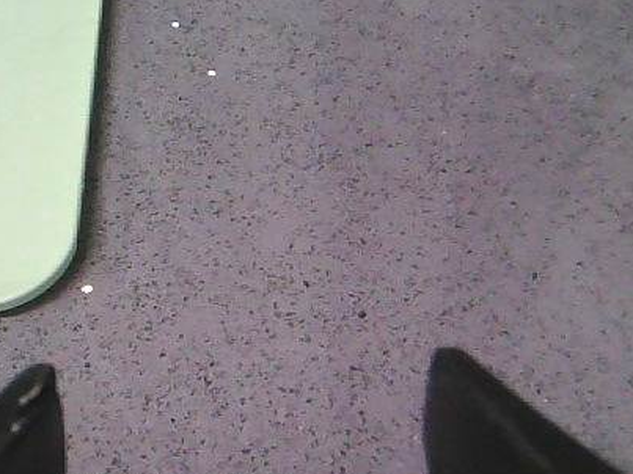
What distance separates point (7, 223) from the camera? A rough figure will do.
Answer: 14in
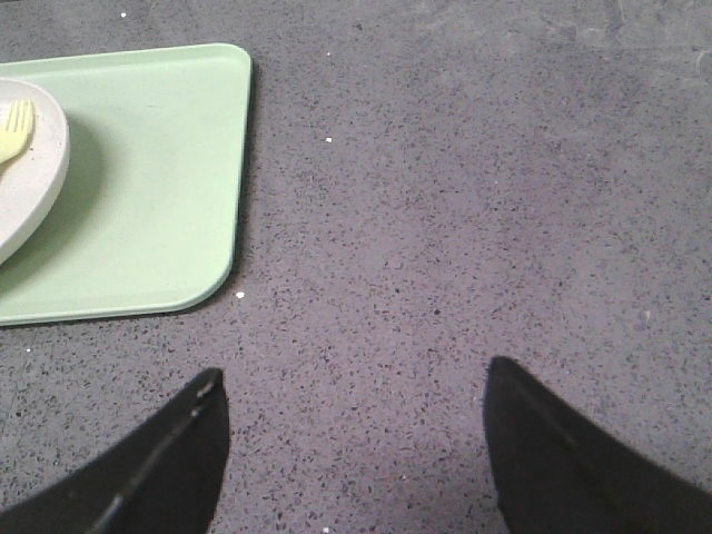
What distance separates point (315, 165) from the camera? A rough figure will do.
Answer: 16in
